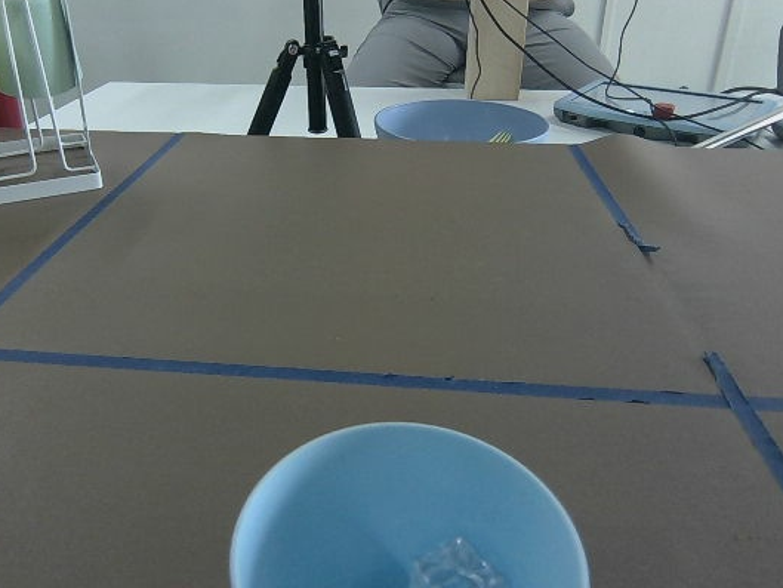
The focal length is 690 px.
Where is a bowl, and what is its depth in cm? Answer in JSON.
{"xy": [435, 120], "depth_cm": 85.5}
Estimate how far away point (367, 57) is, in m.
1.496
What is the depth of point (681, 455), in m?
0.294
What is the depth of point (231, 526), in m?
0.262
